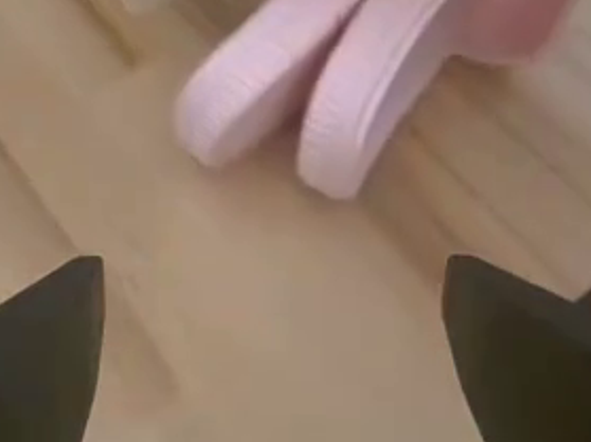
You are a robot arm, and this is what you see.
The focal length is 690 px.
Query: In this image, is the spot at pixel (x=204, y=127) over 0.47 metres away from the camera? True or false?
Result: False.
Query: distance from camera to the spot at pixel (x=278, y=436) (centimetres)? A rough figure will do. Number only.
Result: 28
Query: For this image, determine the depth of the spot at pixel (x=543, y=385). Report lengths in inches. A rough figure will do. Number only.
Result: 3
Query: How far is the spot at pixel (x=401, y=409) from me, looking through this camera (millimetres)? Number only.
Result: 288
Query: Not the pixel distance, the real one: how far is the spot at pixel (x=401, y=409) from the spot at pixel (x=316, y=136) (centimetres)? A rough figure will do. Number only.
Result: 12
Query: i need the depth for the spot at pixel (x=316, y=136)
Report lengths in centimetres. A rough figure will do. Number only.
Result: 26
